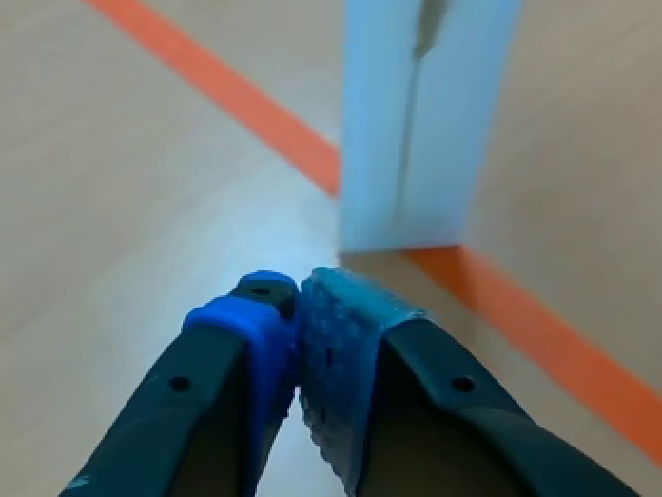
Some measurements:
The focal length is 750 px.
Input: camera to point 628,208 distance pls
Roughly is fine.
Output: 30 centimetres.
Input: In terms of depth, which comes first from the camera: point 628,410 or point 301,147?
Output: Point 628,410.
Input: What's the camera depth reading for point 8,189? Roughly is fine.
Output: 29 centimetres.
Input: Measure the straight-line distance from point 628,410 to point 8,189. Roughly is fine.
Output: 24 centimetres.
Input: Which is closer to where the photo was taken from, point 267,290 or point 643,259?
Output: Point 267,290.
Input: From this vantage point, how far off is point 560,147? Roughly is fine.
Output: 32 centimetres.
